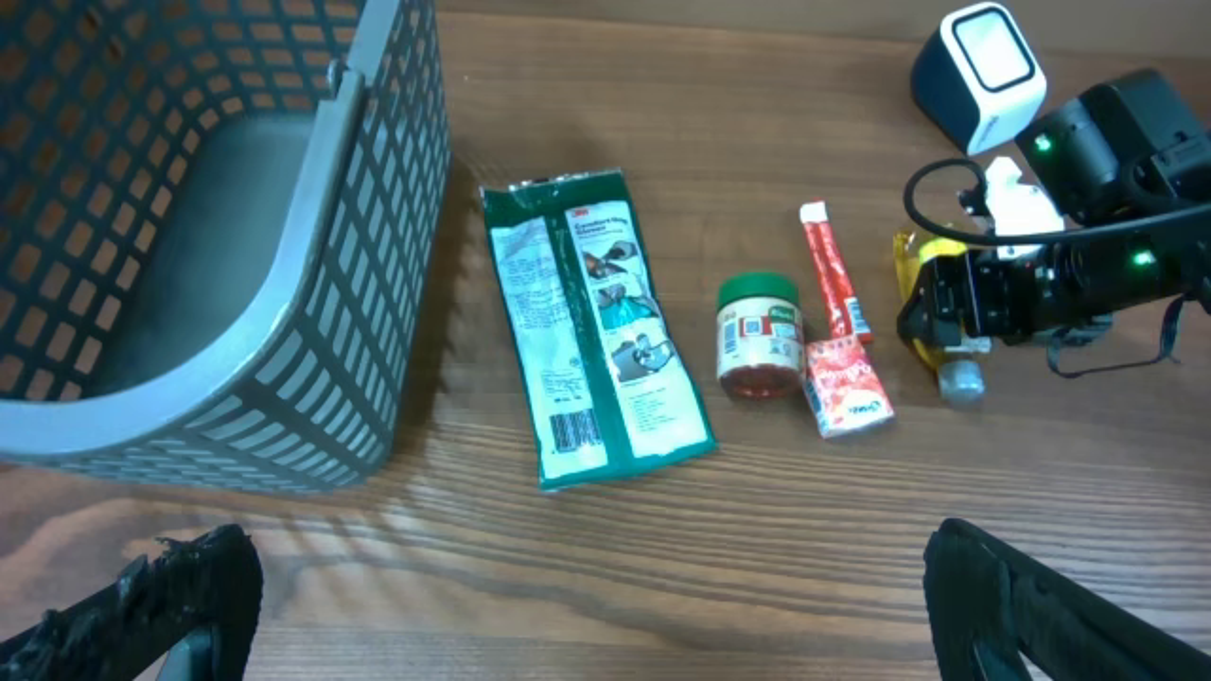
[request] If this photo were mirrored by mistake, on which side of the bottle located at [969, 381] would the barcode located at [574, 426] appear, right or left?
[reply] right
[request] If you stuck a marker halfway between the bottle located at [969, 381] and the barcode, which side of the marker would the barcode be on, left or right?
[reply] left
